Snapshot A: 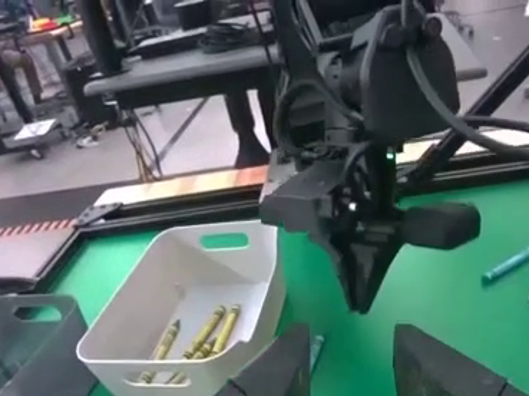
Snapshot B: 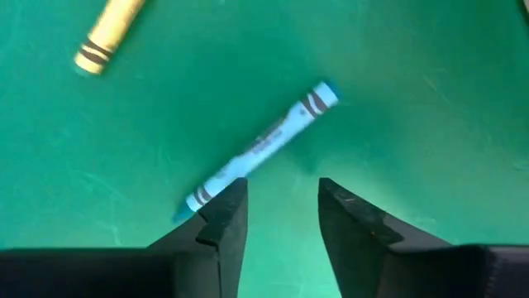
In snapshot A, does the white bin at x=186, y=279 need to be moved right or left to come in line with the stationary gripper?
right
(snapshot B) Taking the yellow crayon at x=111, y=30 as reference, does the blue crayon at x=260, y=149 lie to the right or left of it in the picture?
right
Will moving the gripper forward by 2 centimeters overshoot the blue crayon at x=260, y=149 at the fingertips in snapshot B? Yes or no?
yes
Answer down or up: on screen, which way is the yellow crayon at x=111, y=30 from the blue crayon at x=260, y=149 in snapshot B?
up
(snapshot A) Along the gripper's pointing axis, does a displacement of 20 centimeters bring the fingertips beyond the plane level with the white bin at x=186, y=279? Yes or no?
no
